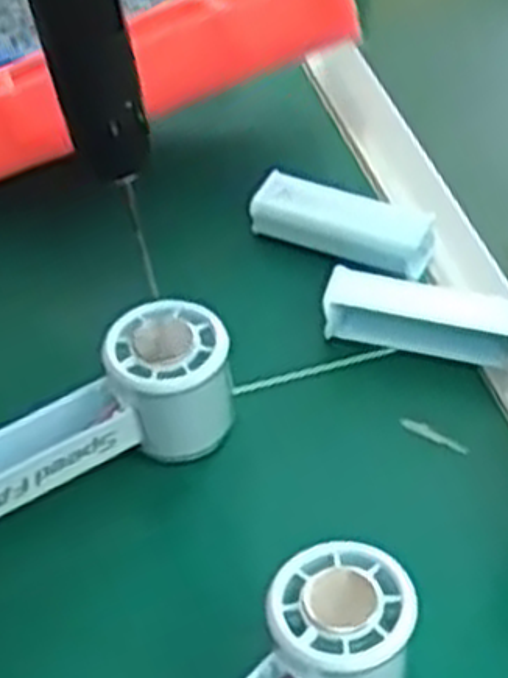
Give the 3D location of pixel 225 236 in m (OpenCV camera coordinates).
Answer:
(-0.016, -0.060, 0.713)

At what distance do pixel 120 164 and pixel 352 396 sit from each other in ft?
0.568

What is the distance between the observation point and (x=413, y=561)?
55.0 centimetres

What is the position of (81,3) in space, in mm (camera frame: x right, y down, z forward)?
(-66, -130, 480)

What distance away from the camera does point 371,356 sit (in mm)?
621

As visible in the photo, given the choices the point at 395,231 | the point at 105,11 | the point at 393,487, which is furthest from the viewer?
the point at 395,231

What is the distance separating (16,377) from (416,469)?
282 mm

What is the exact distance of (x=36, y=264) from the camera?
0.715 metres

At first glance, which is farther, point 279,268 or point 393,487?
point 279,268

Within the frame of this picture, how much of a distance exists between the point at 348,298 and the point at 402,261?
0.161ft

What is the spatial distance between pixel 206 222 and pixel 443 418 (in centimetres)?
20.5

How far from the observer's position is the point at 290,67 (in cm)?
70.3

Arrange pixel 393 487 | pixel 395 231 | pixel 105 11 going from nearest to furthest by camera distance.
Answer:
pixel 105 11 → pixel 393 487 → pixel 395 231

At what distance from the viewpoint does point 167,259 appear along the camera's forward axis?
2.319ft

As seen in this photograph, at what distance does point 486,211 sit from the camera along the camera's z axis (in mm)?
804

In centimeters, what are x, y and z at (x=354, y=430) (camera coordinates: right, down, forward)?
(5.1, 4.7, 59.5)

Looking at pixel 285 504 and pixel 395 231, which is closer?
pixel 285 504

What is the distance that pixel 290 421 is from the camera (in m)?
0.603

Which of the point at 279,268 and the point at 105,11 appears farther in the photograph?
the point at 279,268

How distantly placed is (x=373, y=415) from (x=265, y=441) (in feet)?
0.185

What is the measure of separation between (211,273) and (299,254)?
0.065m

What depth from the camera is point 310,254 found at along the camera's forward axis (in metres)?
0.671

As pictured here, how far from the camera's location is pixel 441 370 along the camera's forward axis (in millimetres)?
621
